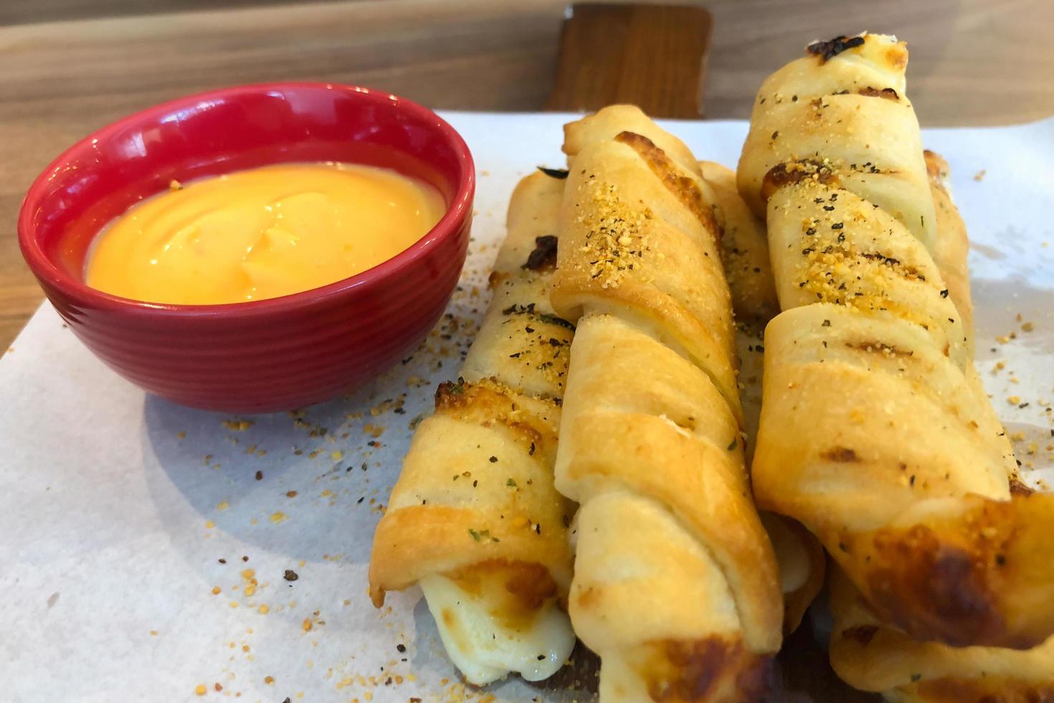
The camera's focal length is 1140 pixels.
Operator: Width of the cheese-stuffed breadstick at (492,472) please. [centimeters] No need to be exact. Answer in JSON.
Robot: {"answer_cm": 3}
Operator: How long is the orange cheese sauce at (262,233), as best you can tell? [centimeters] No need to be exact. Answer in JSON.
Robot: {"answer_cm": 8}
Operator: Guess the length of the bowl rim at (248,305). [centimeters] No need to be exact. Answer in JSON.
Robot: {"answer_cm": 9}
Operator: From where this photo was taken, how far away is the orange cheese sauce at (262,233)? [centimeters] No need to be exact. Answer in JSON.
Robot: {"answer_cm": 25}
